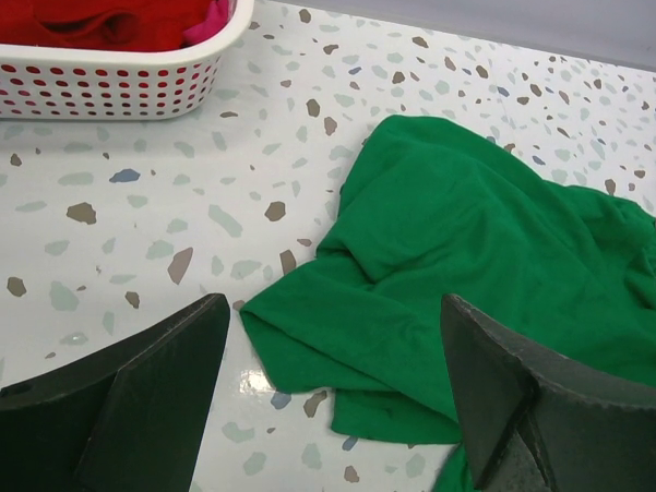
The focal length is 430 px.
Prompt: Tapping the white basket at 47,83 on its left edge sends it which way, toward the centre or away from the centre of the image?
Response: toward the centre

Prompt: After spinning the image a full circle, would the white basket at 47,83 lie right or left of centre?
Response: left

Prompt: To push the green cloth at 444,214 off the farther of the photo's left and right edges, which side of it do I poke, left or right?
Response: right

